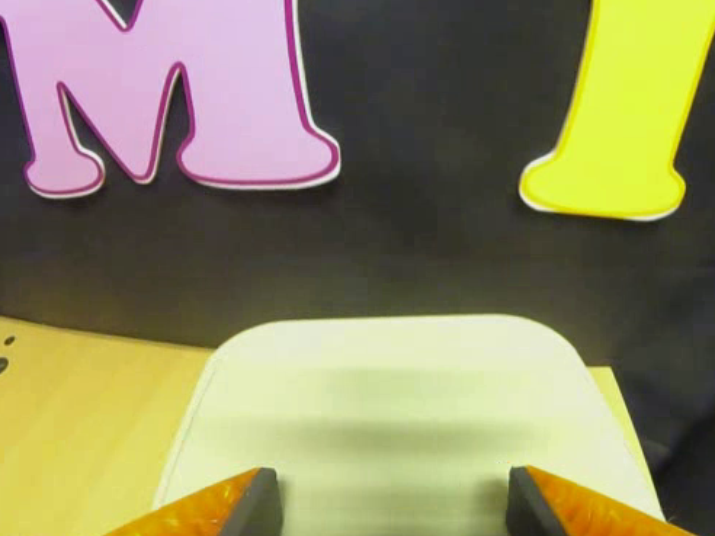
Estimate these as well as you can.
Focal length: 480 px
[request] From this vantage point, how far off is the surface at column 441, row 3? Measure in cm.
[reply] about 28.0 centimetres
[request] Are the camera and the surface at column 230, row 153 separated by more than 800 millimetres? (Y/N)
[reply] N
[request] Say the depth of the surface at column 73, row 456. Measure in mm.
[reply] about 479 millimetres
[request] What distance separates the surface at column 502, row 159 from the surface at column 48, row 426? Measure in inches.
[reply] about 26.7 inches
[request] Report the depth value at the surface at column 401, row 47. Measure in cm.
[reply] about 30.7 centimetres
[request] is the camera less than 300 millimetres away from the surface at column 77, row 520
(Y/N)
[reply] N
